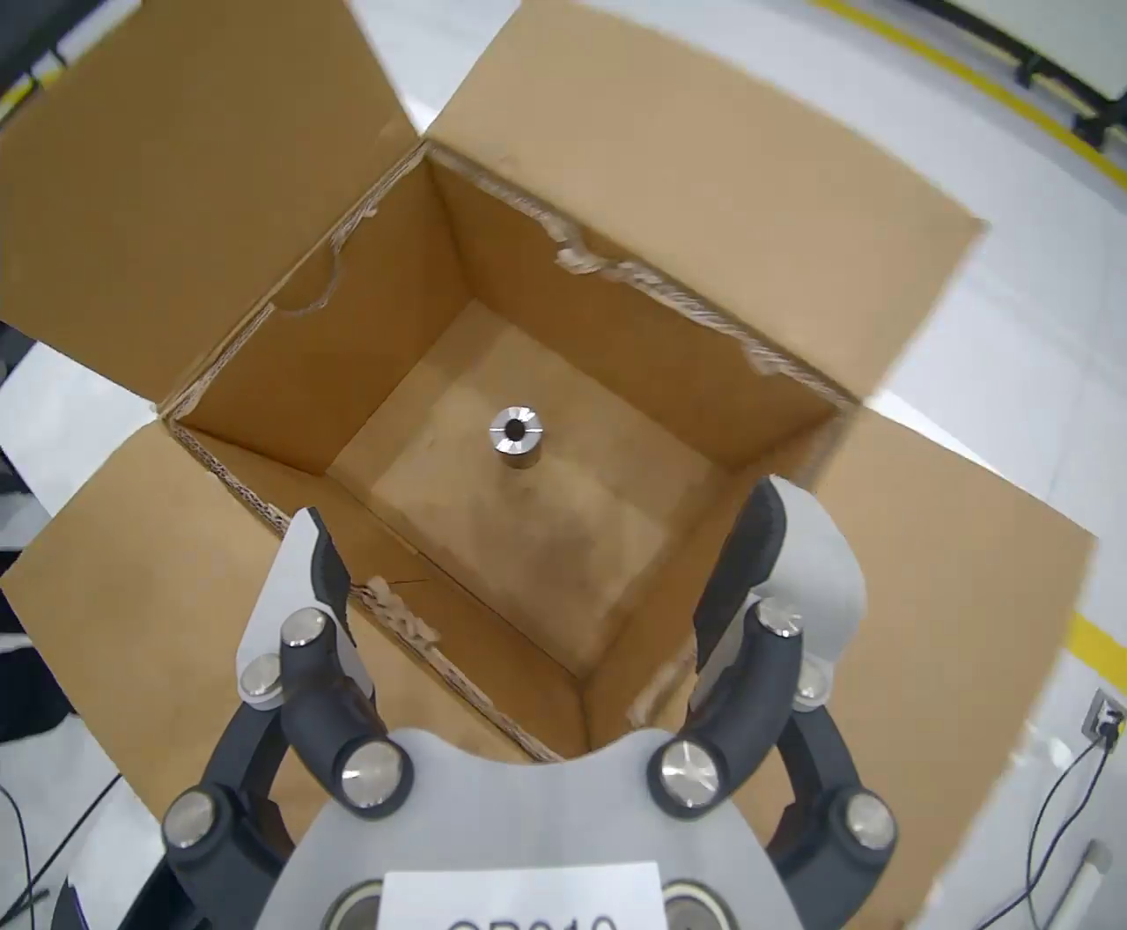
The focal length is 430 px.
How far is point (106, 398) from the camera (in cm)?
41.5
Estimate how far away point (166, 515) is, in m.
0.21
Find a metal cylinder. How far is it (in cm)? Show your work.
Position in the image: (514, 431)
Endpoints: (516, 406), (516, 467)
Apparent size = 467 − 406 = 61 px
Physical size ≈ 4.8 cm
Depth = focal length × physical size / apparent size = 430 × 4.8 / 61 = 33.8 cm
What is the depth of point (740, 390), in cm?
25.9
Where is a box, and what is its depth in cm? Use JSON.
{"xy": [620, 237], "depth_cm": 24.0}
